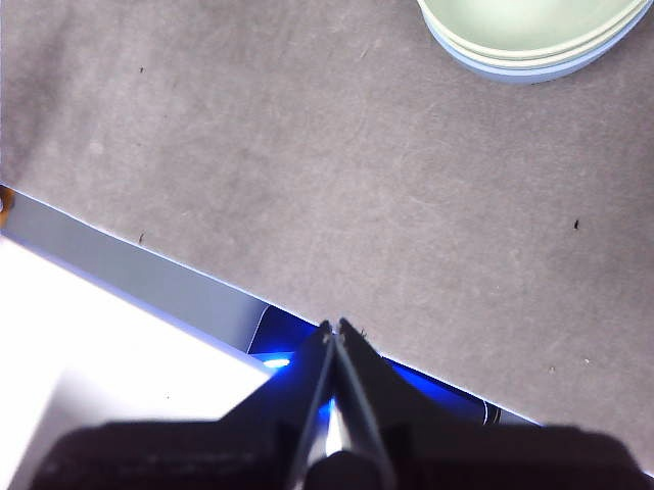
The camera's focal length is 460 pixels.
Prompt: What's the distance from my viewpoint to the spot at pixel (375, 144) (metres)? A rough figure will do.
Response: The depth is 0.35 metres.

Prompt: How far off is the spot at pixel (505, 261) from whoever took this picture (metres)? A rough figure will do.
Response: 0.31 metres, roughly.

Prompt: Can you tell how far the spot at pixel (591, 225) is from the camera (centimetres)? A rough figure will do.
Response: About 30 centimetres.

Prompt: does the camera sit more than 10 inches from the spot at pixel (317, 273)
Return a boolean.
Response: true

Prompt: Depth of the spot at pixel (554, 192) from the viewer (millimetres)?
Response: Approximately 306 millimetres.

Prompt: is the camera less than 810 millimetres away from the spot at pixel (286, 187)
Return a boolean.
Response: true

